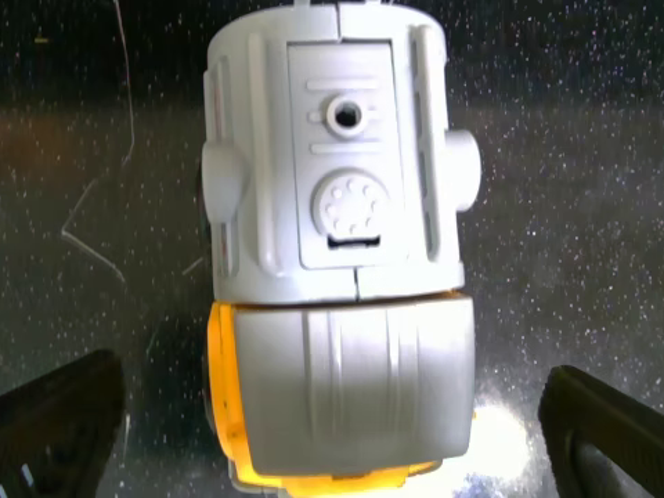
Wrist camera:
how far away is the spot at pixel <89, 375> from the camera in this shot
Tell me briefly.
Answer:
Roughly 8.3 centimetres from the viewpoint.
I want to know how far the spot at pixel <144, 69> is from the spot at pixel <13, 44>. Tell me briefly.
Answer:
My estimate is 4.0 centimetres.
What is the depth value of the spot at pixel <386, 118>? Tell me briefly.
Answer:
About 8.4 centimetres from the camera.
